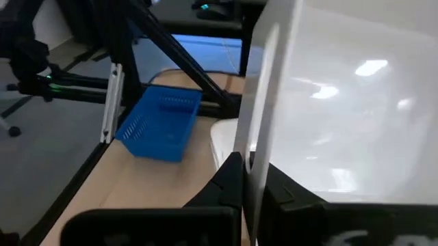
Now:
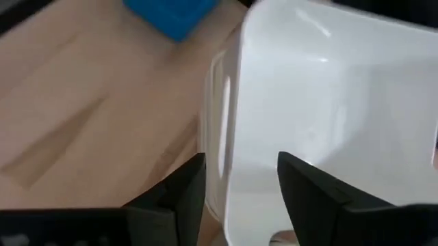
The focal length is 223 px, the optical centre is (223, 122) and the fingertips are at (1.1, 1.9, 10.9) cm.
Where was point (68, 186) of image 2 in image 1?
out of view
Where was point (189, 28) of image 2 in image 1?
[183, 149]
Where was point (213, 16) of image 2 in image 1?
[194, 135]
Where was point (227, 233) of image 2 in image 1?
out of view
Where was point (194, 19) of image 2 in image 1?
[184, 142]
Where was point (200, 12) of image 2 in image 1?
[187, 136]
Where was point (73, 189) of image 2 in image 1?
out of view
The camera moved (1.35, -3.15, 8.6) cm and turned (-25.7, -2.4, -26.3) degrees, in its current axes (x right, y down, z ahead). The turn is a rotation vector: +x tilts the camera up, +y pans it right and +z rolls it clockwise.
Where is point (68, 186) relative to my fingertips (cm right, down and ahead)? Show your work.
Same point in image 1: out of view, so can't triangulate
Depth ≈ 20.4 cm
Right of the camera ≈ -14.4 cm
Down from the camera ≈ 5.9 cm
Offset = (right, down, depth) - fingertips = (-14.4, 5.9, 20.4) - (1.1, 1.9, 10.9) = (-15.5, 4.0, 9.5) cm
Would the fingertips close on that exact spot? no
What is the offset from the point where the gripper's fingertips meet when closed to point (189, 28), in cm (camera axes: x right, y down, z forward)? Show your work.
Same point in image 1: (183, 149)
Lens distortion: small
Corrected for the turn = (183, 149) rotated by (25.7, 2.4, 26.3) degrees = (206, 30)
Shift in x = 206 - 189 = 17 px
Pixels from centre = 206 - 223 = -17 px
Depth = (focal length · move right - pixels from centre · move ahead) / shift = (223 · 1.35 - (-17) · 8.6) / 17 = (301.05 - (-146.2)) / 17 = 447.25 / 17 = 26.3 cm
Right of the camera = (x - centre x) · depth / focal length = (189 - 223) · 26.3 / 223 = -4.0 cm
Down from the camera = (y - centre y) · depth / focal length = (28 - 122) · 26.3 / 223 = -11.1 cm
Offset = (right, down, depth) - fingertips = (-4.0, -11.1, 26.3) - (1.1, 1.9, 10.9) = (-5.1, -13.0, 15.4) cm
Would the fingertips close on that exact spot? no
